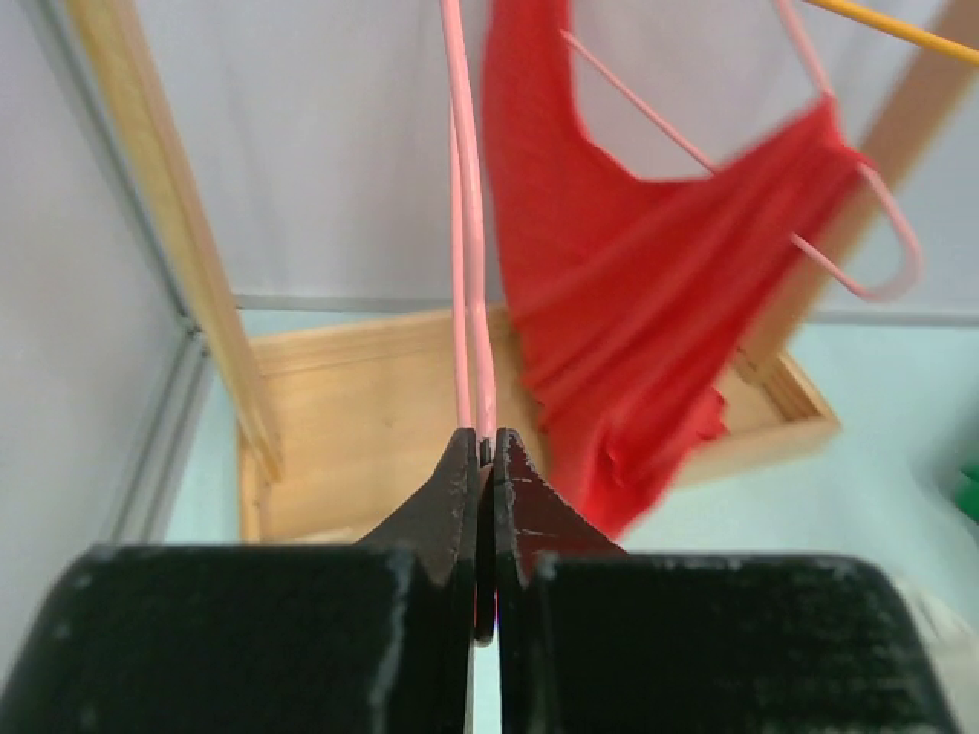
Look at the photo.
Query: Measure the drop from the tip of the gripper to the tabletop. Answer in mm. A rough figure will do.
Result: approx. 385 millimeters
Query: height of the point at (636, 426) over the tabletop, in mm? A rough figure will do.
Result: approx. 161 millimeters
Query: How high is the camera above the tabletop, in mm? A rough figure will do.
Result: approx. 510 millimeters
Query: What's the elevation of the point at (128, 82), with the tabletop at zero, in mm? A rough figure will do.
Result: approx. 380 millimeters
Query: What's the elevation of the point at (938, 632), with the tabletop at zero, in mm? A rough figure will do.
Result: approx. 0 millimeters
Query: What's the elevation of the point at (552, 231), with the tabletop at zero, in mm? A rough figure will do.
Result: approx. 231 millimeters
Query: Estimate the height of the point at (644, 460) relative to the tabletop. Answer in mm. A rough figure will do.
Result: approx. 136 millimeters
